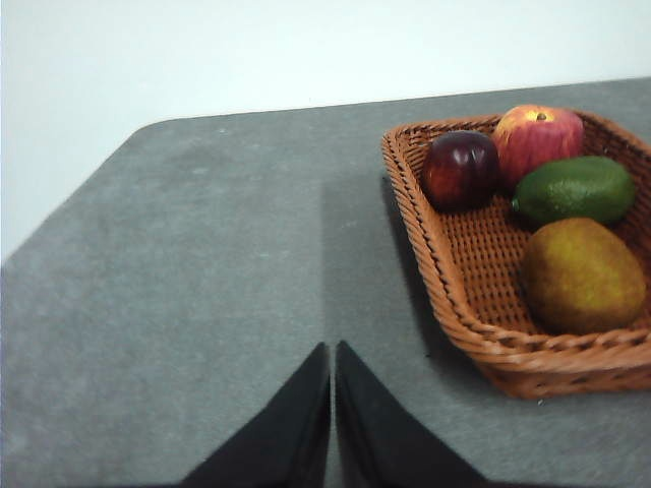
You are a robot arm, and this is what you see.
[INFO] the dark purple fruit located at (461, 168) offset from fingertips (metres; use signs: + is right and up and forward): 0.098, 0.001, 0.250
[INFO] tool tip to the wicker basket located at (463, 306) (metres): 0.111
[INFO] the red apple located at (538, 140) alignment move from the gripper axis (metres; use signs: + is right and up): 0.157, 0.021
[INFO] tool tip to the golden fruit located at (583, 273) along axis (metres): 0.119
[INFO] the golden fruit located at (583, 273) side-to-side offset relative to the gripper (metres; positive means right): 0.131
[INFO] lateral gap from the gripper to the green fruit located at (575, 190) (metres; positive means right): 0.165
